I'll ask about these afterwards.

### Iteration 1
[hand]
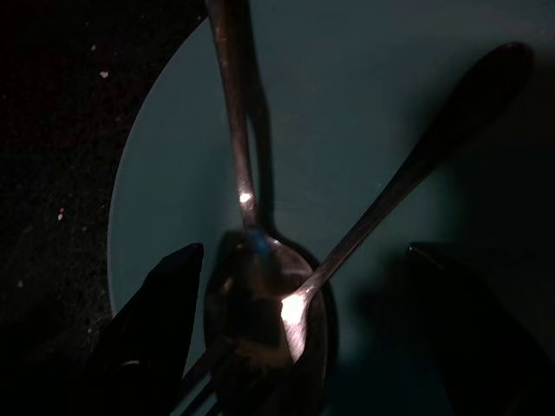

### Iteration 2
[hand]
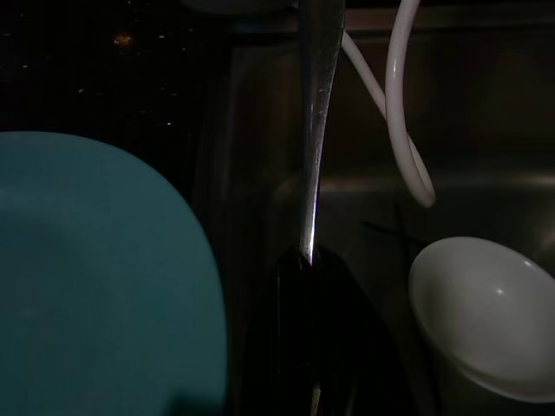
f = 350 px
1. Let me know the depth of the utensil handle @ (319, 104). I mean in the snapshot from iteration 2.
Around 104 millimeters.
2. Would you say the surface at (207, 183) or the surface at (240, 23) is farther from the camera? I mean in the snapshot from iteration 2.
The surface at (240, 23).
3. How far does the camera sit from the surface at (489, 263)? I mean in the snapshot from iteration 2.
Around 348 millimeters.
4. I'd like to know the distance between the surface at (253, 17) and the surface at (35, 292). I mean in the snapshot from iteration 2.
Around 252 millimeters.
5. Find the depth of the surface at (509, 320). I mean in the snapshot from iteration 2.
Around 332 millimeters.
